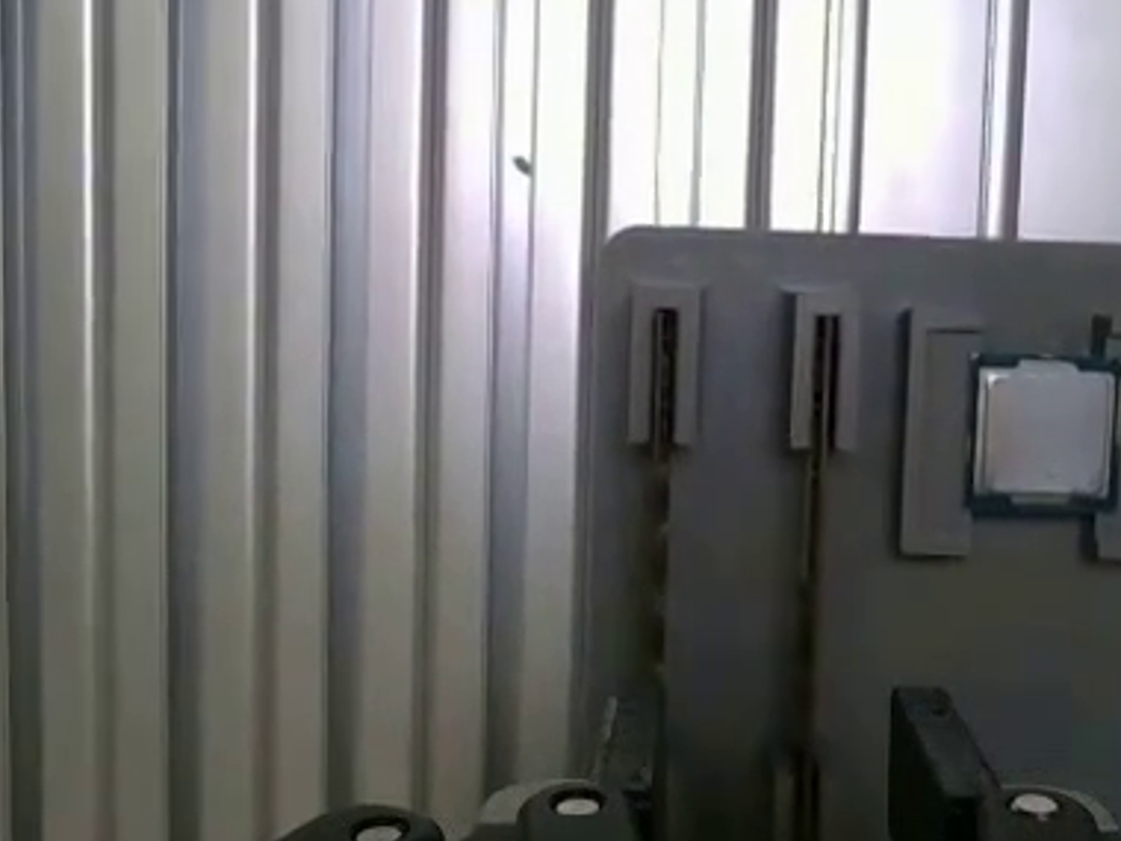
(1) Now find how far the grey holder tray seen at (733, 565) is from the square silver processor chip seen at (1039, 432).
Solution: 3.1 inches
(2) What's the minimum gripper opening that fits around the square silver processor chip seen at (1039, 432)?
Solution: 1.3 inches
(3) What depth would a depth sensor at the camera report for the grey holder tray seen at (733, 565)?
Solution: 11.1 inches
